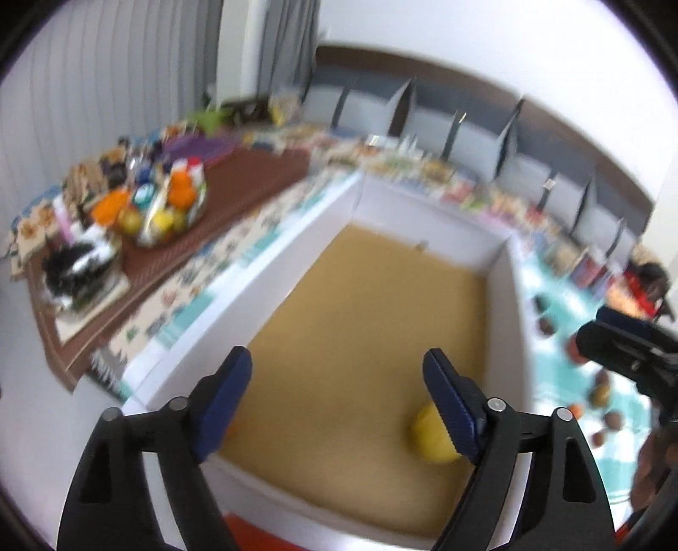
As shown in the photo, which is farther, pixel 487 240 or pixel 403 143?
pixel 403 143

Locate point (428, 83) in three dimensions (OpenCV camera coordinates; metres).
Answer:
(0.498, -1.058, 1.047)

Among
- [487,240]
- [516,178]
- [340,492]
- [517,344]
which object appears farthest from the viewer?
[516,178]

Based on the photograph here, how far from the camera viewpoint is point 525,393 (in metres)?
0.187

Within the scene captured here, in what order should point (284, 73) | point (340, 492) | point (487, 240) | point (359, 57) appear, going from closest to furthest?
1. point (340, 492)
2. point (487, 240)
3. point (359, 57)
4. point (284, 73)

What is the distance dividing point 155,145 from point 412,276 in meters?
1.112

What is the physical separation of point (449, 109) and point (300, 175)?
884 millimetres

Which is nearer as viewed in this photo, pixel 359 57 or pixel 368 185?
pixel 368 185

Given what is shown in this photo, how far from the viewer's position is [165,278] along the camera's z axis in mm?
454

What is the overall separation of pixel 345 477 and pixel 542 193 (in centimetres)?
148.2

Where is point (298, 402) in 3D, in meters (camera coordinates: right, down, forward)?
(-0.039, 0.126, 0.250)

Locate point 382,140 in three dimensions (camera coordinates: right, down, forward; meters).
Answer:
(0.237, -0.714, 1.186)

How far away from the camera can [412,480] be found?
0.199 m

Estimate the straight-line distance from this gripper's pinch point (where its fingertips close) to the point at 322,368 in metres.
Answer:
0.164

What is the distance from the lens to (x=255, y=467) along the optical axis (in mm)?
194

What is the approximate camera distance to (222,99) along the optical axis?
1.324m

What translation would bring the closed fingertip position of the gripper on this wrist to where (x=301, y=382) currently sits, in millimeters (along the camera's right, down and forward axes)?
(-36, 75, 135)

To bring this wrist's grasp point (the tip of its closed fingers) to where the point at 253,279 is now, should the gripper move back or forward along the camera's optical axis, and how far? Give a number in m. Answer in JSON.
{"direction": "forward", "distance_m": 0.107}

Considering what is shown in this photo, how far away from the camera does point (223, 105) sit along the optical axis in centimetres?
102.0

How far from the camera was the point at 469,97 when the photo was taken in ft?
3.208

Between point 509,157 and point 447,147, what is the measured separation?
0.356 m

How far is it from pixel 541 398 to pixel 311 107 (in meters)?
1.582

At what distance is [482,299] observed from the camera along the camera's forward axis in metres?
0.397

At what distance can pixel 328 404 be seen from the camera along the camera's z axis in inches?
9.95

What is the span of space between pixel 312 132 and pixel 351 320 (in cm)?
119.8

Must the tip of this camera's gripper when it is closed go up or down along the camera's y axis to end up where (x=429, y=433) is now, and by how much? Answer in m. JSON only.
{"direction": "down", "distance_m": 0.105}

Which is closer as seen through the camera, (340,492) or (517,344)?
(340,492)
